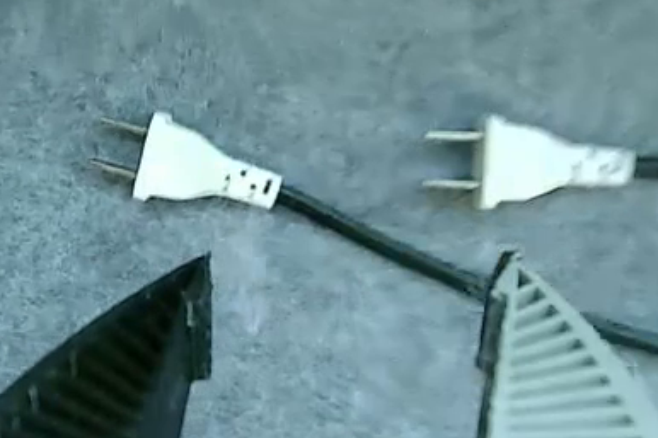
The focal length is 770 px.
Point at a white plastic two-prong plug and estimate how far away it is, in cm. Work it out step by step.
Pixel: (181, 167)
Edge pixels: (185, 201), (189, 127)
Size in pixels = √((189 - 185)² + (201 - 127)²) = 74 px
Actual size ≈ 2.0 cm
Depth = focal length × actual size / size in pixels = 770 × 2.0 / 74 = 20.8 cm
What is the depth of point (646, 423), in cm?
8.9
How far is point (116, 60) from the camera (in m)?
0.215
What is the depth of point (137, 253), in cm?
22.3
